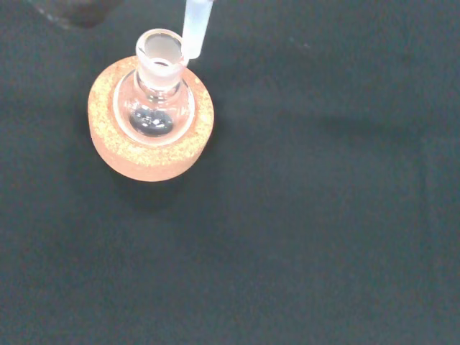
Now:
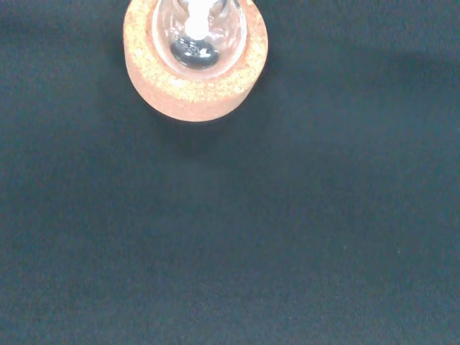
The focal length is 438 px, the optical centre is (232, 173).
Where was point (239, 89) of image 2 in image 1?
[190, 154]
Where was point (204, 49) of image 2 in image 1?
[158, 121]
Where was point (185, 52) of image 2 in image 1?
[142, 124]
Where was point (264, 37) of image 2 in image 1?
[210, 109]
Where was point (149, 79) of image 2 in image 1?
[110, 147]
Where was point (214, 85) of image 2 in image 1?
[168, 151]
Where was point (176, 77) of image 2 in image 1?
[134, 146]
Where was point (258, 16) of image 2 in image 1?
[205, 92]
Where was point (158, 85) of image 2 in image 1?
[119, 152]
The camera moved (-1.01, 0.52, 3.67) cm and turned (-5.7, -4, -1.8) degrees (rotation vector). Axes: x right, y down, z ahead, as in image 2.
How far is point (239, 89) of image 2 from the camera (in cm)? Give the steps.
Match in image 1: (190, 154)
Lens distortion: small
Without the rotation = (190, 154) rotated by (5.7, 4, 1.8) degrees = (222, 109)
Disparity in y = 109 - 89 = 20 px
Pixels from centre = 109 - 173 = -64 px
Depth = (focal length * move down - pixels from centre * move ahead) / disparity = (438 * 0.52 - (-64) * 3.67) / 20 = (227.76 - (-234.88)) / 20 = 462.64 / 20 = 23.1 cm
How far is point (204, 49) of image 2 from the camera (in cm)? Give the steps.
Match in image 1: (158, 121)
Lens distortion: small
Without the rotation = (158, 121) rotated by (5.7, 4, 1.8) degrees = (191, 75)
Disparity in y = 75 - 49 = 26 px
Pixels from centre = 75 - 173 = -98 px
Depth = (focal length * move down - pixels from centre * move ahead) / disparity = (438 * 0.52 - (-98) * 3.67) / 26 = (227.76 - (-359.66)) / 26 = 587.42 / 26 = 22.6 cm
